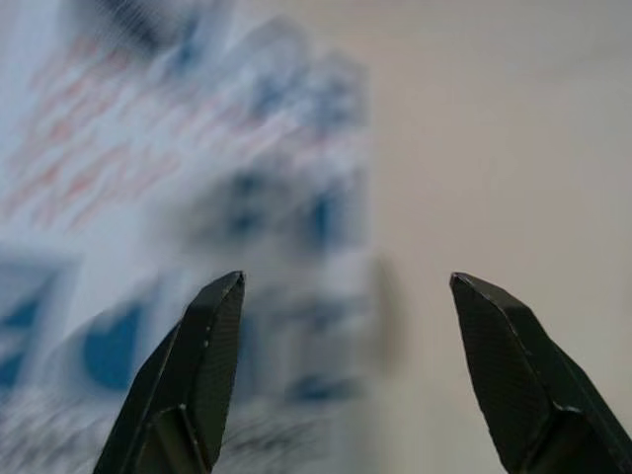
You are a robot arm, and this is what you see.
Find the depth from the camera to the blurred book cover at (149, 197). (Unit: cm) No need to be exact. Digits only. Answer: 13
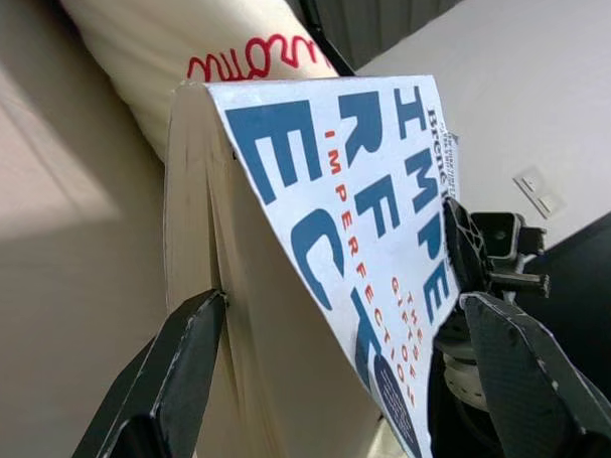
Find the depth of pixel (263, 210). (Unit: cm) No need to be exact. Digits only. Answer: 10
